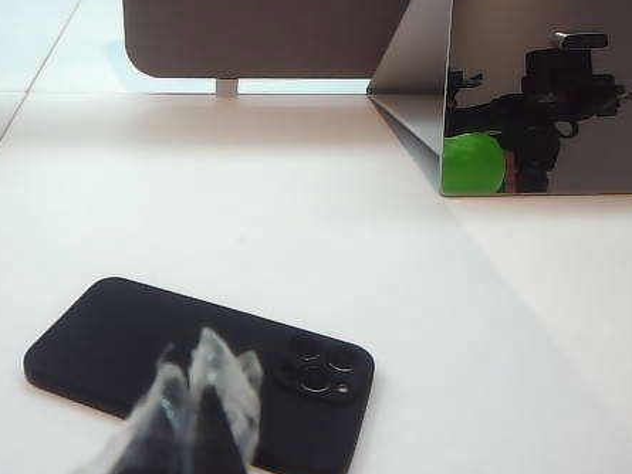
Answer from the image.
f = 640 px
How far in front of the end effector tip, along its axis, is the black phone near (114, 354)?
Roughly 16.5 cm ahead of the tips.
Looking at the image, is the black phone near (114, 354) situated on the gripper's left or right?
From what I can see, left.
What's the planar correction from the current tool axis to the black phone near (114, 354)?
Move 6.0 cm to the left and 16.4 cm down.
